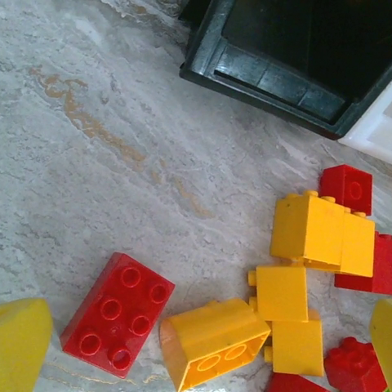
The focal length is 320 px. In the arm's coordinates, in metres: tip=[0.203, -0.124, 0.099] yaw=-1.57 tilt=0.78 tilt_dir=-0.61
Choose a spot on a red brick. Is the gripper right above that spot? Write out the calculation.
Red brick: pixel (118, 313)
Spot straight below the gripper: (139, 292)
Offset right in the picture ≈ -0.010 m
Offset up in the picture ≈ -0.008 m
Picture right, in the arm's axes = (cos(yaw), sin(yaw)) = (cos(-1.57), sin(-1.57)) = (0.001, -1.000)
Picture up, in the arm's axes = (-sin(yaw), cos(yaw)) = (1.000, 0.001)
Move = offset right × picture right + offset up × picture up = -0.010 × (0.001, -1.000) + (-0.008) × (1.000, 0.001) = (-0.008, 0.010) m
Goal = tip + move = (0.203, -0.124) + (-0.008, 0.010) = (0.195, -0.114) m
Length of the move = √((-0.008)² + 0.010²) = 0.013 m
Lined up (within 0.02 m)? 0.013 < 0.02, so yes
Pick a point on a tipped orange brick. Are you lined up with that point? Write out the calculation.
Tipped orange brick: pixel (214, 341)
Spot straight below the gripper: (139, 292)
Offset right in the picture ≈ 0.033 m
Offset up in the picture ≈ -0.023 m
Picture right, in the arm's axes = (cos(yaw), sin(yaw)) = (cos(-1.57), sin(-1.57)) = (0.001, -1.000)
Picture up, in the arm's axes = (-sin(yaw), cos(yaw)) = (1.000, 0.001)
Move = offset right × picture right + offset up × picture up = 0.033 × (0.001, -1.000) + (-0.023) × (1.000, 0.001) = (-0.023, -0.033) m
Goal = tip + move = (0.203, -0.124) + (-0.023, -0.033) = (0.180, -0.157) m
Length of the move = √((-0.023)² + (-0.033)²) = 0.040 m
Lined up (within 0.02 m)? 0.040 ≥ 0.02, so no
